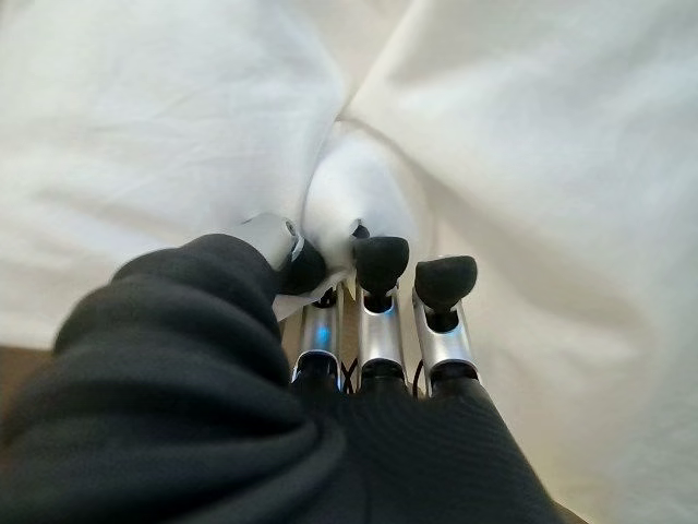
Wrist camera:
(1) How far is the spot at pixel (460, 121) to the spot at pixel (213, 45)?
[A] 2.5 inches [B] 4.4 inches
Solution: [B] 4.4 inches
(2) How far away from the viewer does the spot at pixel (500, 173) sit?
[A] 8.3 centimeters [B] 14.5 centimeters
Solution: [B] 14.5 centimeters
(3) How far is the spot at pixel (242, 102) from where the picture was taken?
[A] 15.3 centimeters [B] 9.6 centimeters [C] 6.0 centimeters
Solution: [A] 15.3 centimeters
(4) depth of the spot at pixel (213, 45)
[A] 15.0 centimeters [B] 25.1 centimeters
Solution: [A] 15.0 centimeters
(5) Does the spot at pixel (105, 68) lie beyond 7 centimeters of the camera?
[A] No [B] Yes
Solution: [B] Yes
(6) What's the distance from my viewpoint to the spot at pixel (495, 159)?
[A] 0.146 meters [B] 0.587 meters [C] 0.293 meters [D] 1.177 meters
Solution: [A] 0.146 meters
